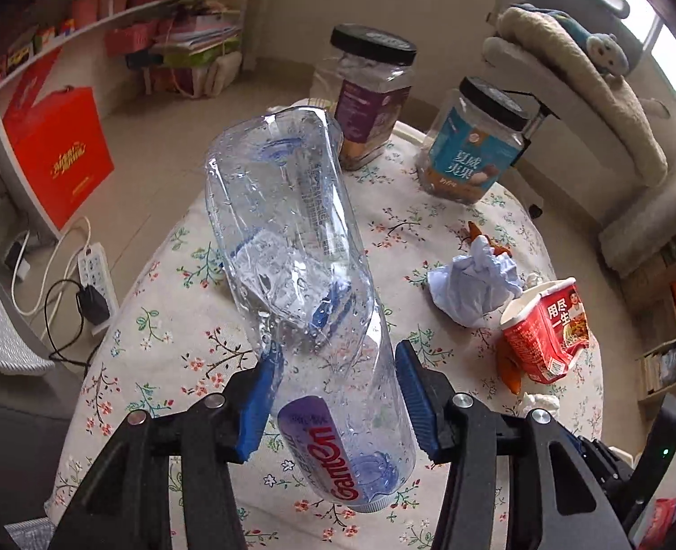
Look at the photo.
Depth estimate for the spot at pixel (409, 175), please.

0.350 metres

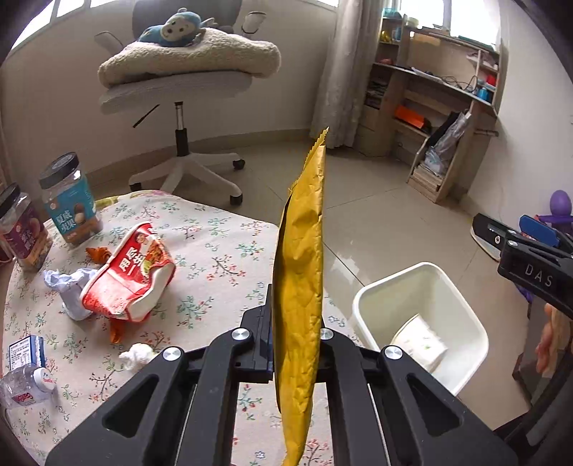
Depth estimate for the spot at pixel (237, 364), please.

0.067 metres

